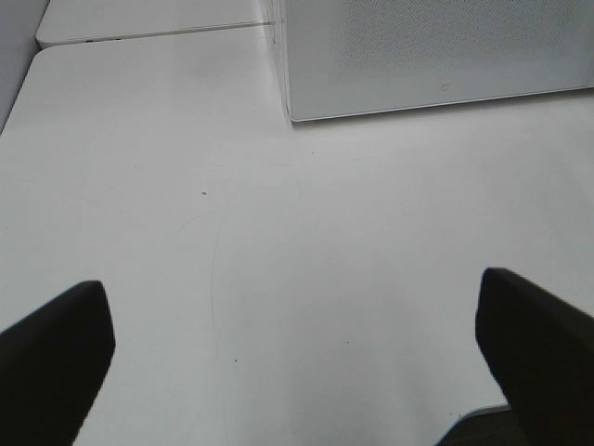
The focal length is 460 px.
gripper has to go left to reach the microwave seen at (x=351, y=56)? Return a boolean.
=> False
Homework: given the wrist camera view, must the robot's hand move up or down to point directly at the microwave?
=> Up.
